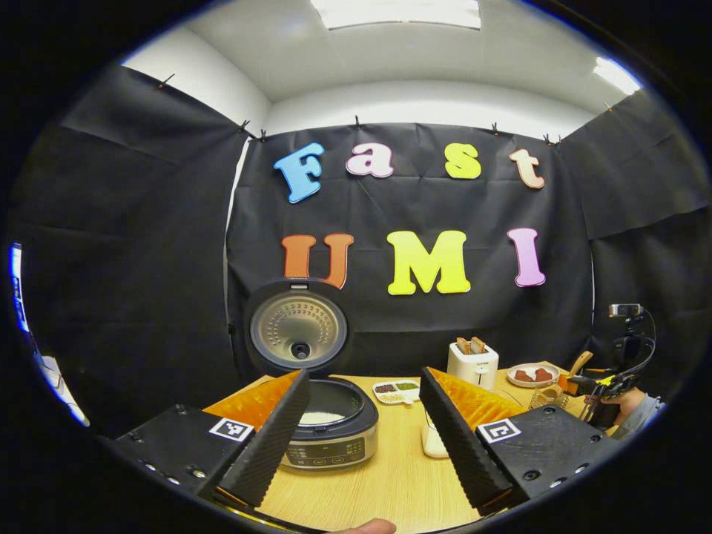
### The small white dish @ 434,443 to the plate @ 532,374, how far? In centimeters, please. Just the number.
50.2

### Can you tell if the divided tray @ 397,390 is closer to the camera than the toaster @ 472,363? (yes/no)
no

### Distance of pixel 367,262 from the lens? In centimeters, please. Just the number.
92.2

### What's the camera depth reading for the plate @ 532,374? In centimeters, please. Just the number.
54.6

